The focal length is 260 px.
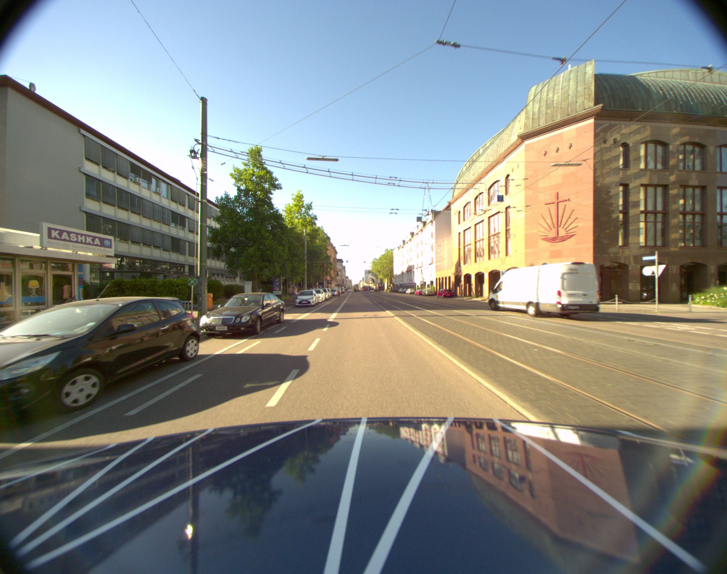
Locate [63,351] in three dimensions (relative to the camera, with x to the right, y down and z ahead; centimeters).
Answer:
(-407, 83, 344)

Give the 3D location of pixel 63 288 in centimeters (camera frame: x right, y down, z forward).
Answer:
(-1493, -6, 1265)

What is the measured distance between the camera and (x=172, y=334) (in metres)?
5.19

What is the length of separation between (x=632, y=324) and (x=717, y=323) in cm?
490

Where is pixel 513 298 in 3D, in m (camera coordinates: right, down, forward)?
(8.69, 0.52, 14.97)

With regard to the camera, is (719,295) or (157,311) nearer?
(157,311)

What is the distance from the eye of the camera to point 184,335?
18.4 ft

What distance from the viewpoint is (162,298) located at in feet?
57.2

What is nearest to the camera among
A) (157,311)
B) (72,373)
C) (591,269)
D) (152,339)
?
(72,373)

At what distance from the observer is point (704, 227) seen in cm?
2258

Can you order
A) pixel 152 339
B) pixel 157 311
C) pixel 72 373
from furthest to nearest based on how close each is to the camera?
pixel 157 311, pixel 152 339, pixel 72 373

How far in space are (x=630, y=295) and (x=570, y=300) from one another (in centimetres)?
1776

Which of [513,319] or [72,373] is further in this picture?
[513,319]

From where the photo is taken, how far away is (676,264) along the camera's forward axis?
73.1 ft

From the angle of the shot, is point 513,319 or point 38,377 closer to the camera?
point 38,377

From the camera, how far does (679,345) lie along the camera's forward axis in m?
7.29

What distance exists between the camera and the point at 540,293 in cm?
1272

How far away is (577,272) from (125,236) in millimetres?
37149

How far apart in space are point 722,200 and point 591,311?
27.3 m

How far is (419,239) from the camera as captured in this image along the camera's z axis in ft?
220

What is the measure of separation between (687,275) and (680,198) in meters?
9.26

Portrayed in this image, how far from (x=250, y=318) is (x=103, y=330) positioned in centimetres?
477

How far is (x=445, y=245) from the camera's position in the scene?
53.6 metres
